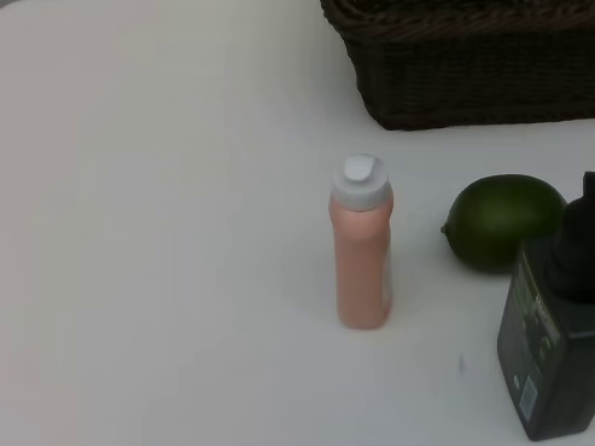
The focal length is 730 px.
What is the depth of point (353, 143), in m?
0.537
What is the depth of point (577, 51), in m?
0.486
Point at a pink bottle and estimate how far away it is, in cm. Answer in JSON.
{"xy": [362, 258], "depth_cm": 38.1}
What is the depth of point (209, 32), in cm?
61.5
